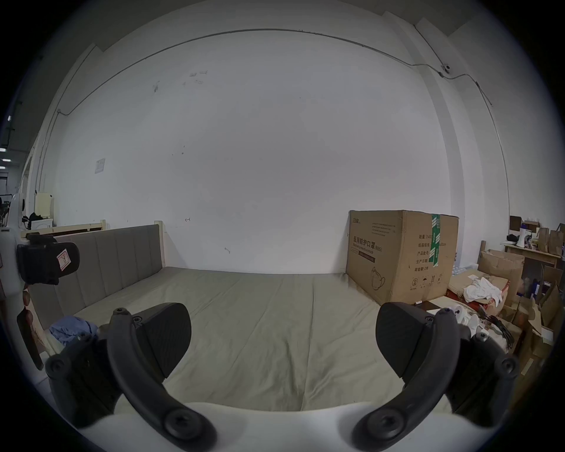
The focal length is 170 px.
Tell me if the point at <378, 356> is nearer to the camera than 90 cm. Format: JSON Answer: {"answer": true}
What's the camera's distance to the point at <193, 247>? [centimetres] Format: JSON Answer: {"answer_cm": 119.3}
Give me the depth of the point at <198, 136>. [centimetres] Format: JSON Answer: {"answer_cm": 112.8}
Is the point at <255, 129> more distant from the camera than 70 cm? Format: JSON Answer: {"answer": true}
